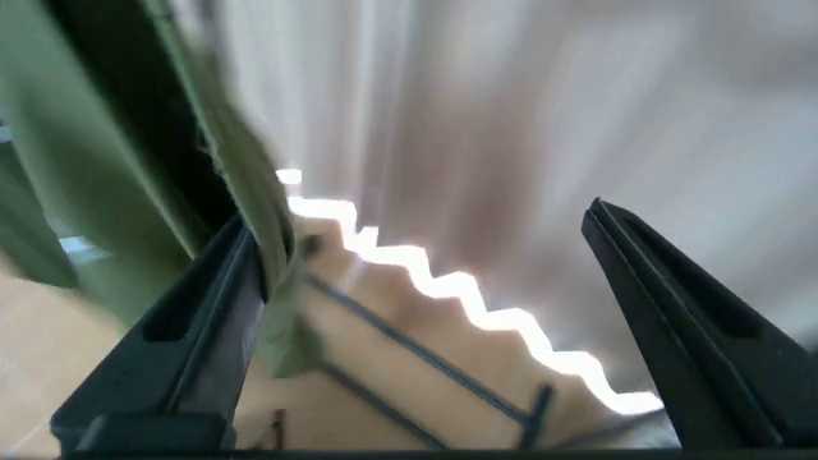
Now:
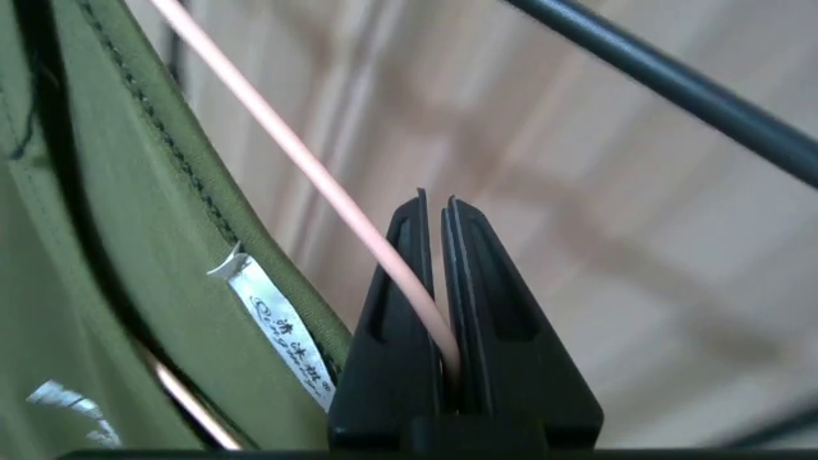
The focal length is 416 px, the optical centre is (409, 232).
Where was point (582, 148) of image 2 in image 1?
out of view
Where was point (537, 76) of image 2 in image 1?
out of view
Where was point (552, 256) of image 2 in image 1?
[694, 82]
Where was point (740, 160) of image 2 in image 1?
out of view
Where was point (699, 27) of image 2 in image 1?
out of view
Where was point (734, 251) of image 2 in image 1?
out of view
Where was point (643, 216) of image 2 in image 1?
out of view
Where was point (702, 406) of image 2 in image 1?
out of view
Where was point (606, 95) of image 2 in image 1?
out of view
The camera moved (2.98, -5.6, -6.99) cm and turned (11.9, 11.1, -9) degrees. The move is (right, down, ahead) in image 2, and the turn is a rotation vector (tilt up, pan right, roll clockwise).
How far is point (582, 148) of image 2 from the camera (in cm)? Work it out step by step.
Match in image 1: out of view, so can't triangulate
Estimated depth ≈ 51.9 cm
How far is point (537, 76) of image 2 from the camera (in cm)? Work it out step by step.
Match in image 1: out of view, so can't triangulate
Estimated depth ≈ 49.4 cm
